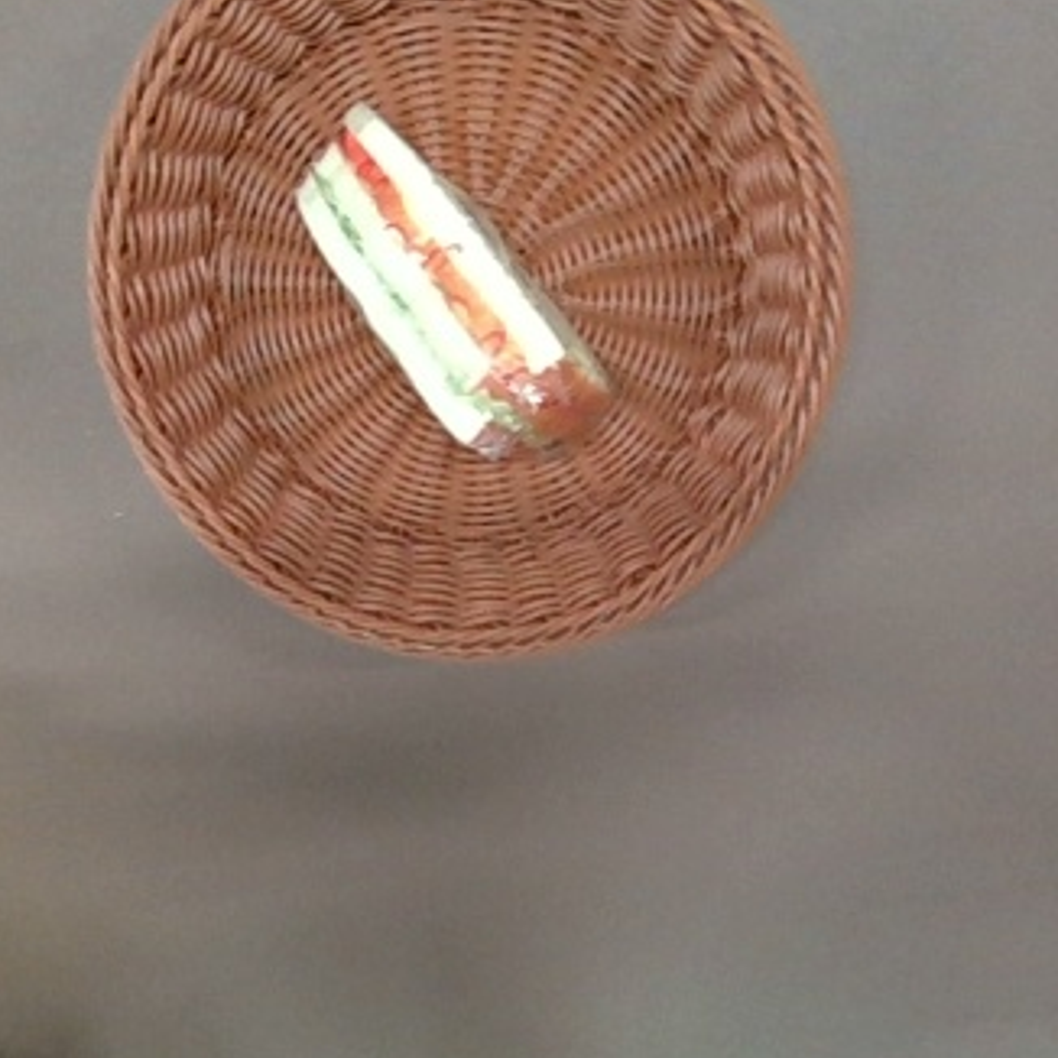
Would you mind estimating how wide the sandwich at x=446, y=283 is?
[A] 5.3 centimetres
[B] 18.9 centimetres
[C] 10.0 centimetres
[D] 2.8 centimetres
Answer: [A] 5.3 centimetres
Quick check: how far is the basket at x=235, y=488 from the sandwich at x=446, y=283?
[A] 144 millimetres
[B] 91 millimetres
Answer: [A] 144 millimetres
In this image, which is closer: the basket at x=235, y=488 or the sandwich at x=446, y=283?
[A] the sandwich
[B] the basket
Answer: [A] the sandwich
